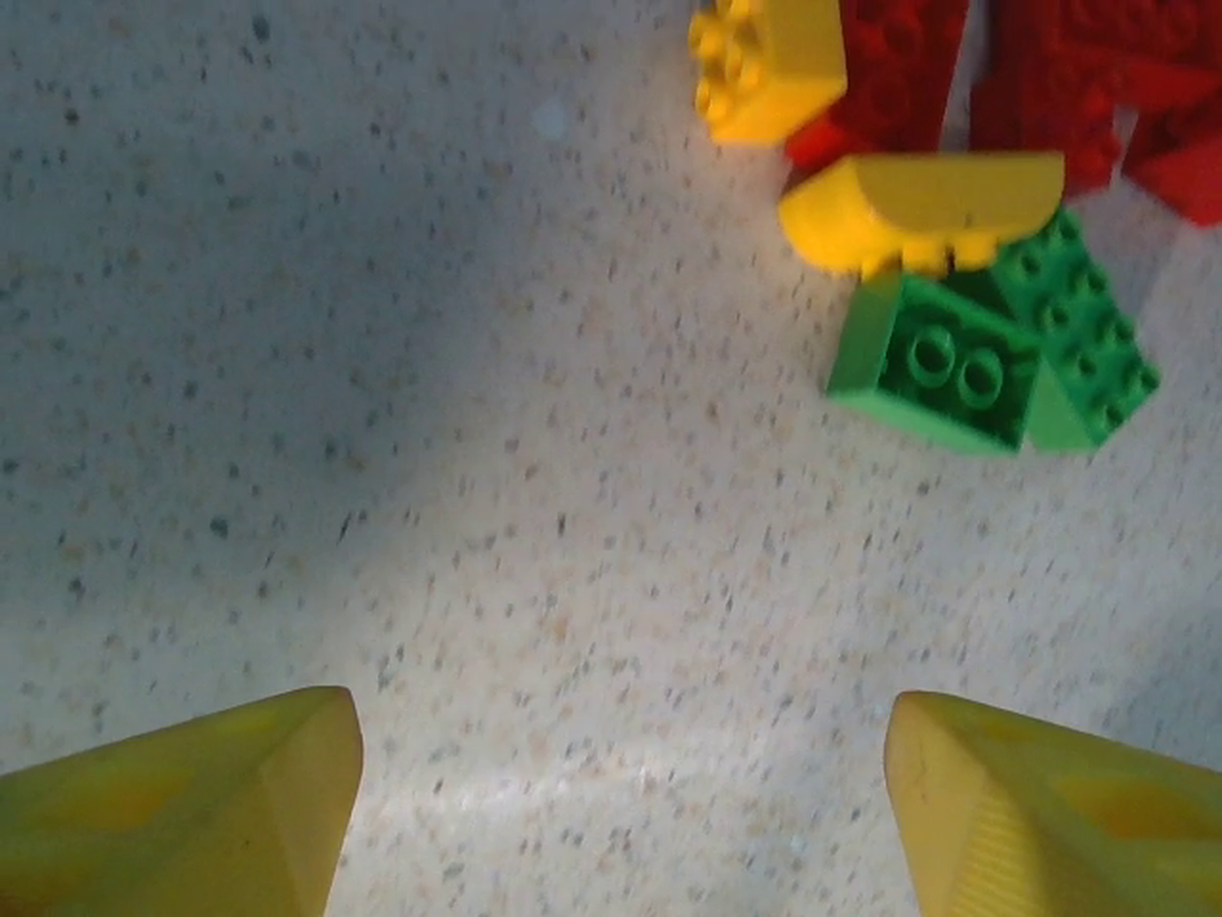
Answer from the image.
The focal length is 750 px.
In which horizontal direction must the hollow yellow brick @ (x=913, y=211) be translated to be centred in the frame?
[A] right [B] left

B

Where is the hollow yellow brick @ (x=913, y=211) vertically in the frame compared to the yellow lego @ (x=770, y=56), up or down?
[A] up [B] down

B

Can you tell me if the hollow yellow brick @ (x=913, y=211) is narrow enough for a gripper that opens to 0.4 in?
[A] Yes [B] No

B

